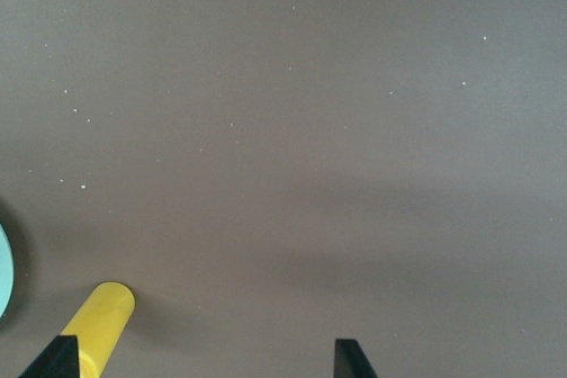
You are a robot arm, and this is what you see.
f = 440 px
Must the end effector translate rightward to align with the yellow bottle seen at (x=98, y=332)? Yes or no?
No
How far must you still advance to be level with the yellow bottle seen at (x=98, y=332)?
20.4 cm
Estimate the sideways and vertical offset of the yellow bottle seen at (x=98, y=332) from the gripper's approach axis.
10.9 cm to the left, 8.8 cm down
